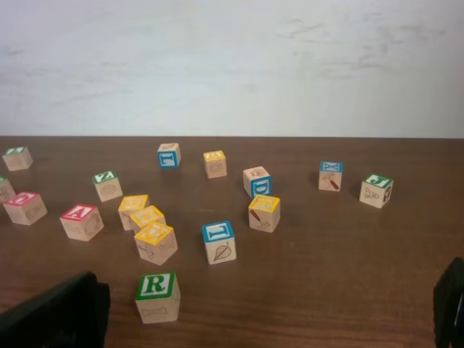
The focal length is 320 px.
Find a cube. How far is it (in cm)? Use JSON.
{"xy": [26, 209], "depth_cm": 40.4}
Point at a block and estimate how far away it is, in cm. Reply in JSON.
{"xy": [158, 288], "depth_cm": 27.4}
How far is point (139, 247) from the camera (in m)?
0.343
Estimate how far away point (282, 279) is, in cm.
31.7
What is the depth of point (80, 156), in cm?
58.7
